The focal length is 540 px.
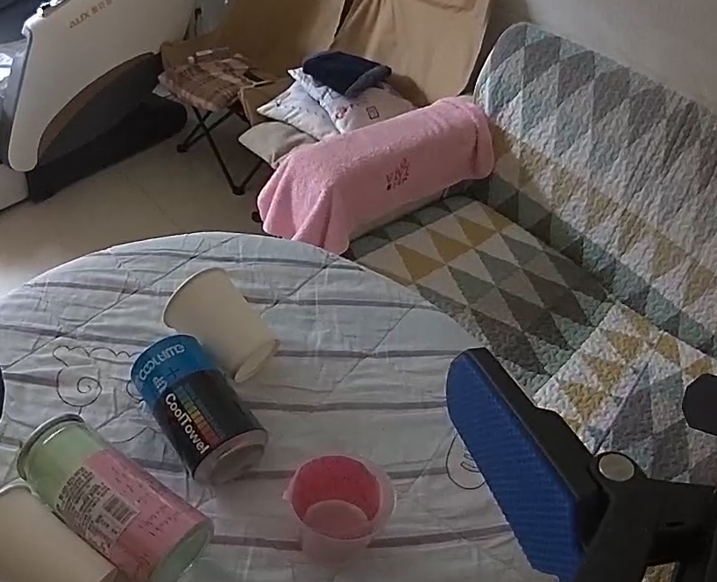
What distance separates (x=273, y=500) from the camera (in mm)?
397

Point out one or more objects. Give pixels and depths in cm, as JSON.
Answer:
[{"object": "pink towel", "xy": [372, 167], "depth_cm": 111.5}, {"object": "massage chair", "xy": [76, 58], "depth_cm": 147.7}, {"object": "dark blue can", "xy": [200, 419], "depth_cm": 37.6}, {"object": "pink-green can", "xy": [114, 500], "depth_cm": 30.7}, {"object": "pink plastic cup", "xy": [339, 504], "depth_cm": 40.2}, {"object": "quilted sofa", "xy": [671, 234], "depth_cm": 111.6}]

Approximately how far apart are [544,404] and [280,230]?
0.657 metres

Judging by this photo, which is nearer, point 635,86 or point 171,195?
point 635,86

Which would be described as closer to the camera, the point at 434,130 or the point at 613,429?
the point at 613,429

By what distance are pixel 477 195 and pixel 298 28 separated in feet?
3.282

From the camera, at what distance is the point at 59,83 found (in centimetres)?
146.8

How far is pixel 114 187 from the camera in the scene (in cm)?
185.4

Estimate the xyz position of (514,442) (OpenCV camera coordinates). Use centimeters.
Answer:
(3.0, 2.8, 9.4)

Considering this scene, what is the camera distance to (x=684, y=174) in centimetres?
107.2

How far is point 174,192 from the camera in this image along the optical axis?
6.167 ft

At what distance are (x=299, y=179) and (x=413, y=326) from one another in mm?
609

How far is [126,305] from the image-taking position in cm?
50.9

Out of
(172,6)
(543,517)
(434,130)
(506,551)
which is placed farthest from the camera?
(172,6)

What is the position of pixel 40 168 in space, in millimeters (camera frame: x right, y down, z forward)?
(-1113, -413, 1633)

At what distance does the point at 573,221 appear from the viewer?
128.2 centimetres

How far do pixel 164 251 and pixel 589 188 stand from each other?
1.048 m

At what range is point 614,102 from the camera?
3.838 feet
